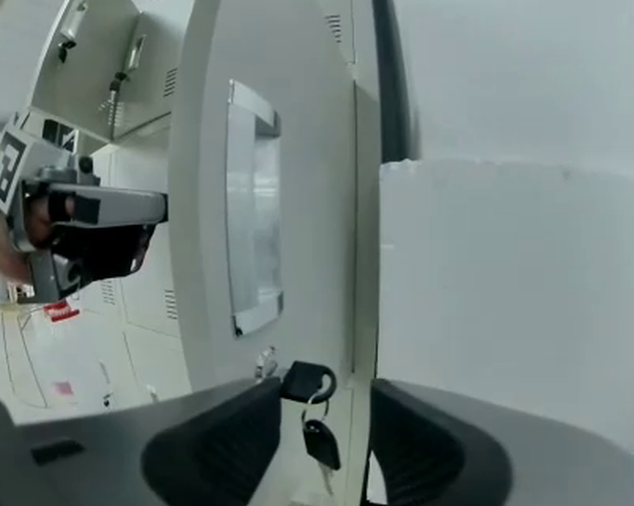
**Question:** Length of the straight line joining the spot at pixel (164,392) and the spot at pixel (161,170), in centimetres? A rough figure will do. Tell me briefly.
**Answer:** Looks like 52cm.

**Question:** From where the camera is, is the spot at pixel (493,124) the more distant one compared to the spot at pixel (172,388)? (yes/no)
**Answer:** No

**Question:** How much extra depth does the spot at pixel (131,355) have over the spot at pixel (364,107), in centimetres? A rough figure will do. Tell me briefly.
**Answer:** Estimated 22cm.

